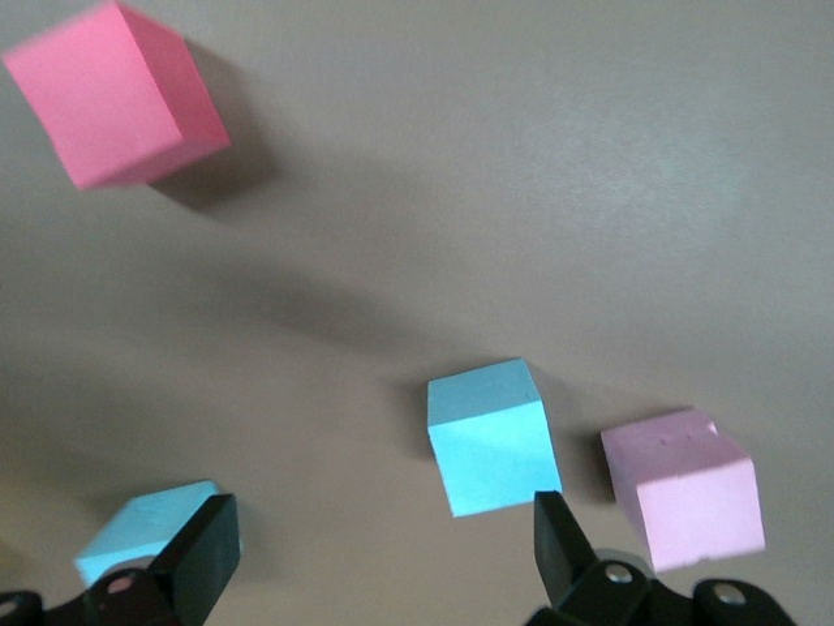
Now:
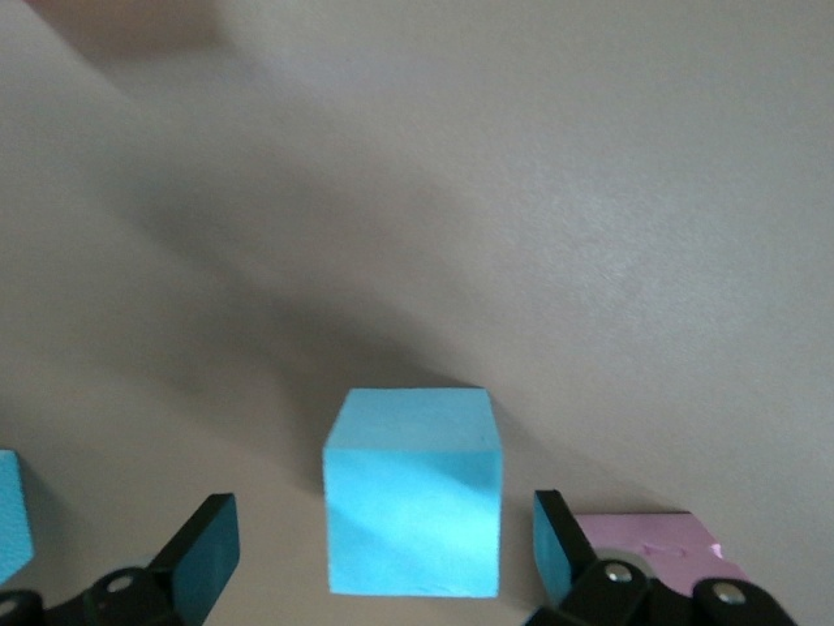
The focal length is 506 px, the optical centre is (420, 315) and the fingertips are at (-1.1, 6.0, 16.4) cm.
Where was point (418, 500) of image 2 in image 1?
[496, 445]
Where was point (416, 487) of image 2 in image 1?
[492, 437]
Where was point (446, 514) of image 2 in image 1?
[516, 449]
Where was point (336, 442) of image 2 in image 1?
[433, 421]
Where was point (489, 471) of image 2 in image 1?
[536, 416]
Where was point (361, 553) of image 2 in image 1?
[469, 486]
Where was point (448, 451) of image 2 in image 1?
[507, 409]
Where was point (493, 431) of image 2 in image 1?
[533, 387]
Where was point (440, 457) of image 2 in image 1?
[502, 414]
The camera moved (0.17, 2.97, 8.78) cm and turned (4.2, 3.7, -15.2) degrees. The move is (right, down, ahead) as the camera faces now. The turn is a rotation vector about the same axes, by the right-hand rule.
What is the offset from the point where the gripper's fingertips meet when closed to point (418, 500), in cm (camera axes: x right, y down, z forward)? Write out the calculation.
Same point in image 1: (496, 445)
Lens distortion: small
With the camera's turn undone = (496, 445) rotated by (-4.2, -3.7, 15.2) degrees = (422, 496)
Shift in x = 422 - 418 = 4 px, too small to triangulate
Estimated depth ≈ 17.2 cm
Right of the camera = (x - centre x) · depth / focal length = (418 - 420) · 17.2 / 506 = -0.1 cm
Down from the camera = (y - centre y) · depth / focal length = (500 - 315) · 17.2 / 506 = 6.3 cm
Offset = (right, down, depth) - fingertips = (-0.1, 6.3, 17.2) - (-1.1, 6.0, 16.4) = (1.0, 0.3, 0.8) cm
Between the fingers? maybe
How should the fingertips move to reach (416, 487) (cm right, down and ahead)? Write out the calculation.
Same point in image 1: (492, 437)
Lens distortion: small
With the camera's turn undone = (492, 437) rotated by (-4.2, -3.7, 15.2) degrees = (421, 487)
Shift in x = 421 - 416 = 5 px, too small to triangulate
Estimated depth ≈ 17.1 cm
Right of the camera = (x - centre x) · depth / focal length = (416 - 420) · 17.1 / 506 = -0.1 cm
Down from the camera = (y - centre y) · depth / focal length = (487 - 315) · 17.1 / 506 = 5.8 cm
Offset = (right, down, depth) - fingertips = (-0.1, 5.8, 17.1) - (-1.1, 6.0, 16.4) = (1.0, -0.2, 0.7) cm
Between the fingers? maybe
